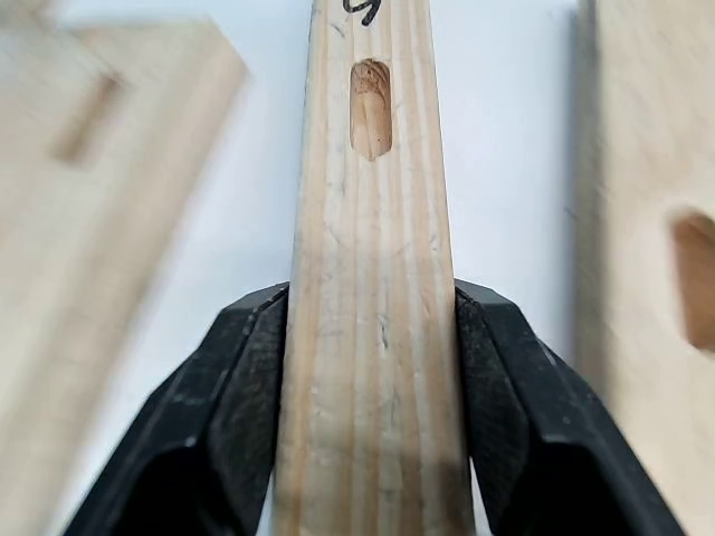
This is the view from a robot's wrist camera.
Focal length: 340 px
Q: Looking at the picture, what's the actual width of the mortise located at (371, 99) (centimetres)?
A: I'd say 1.2 cm.
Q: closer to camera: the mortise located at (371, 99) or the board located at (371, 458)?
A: The board is closest.
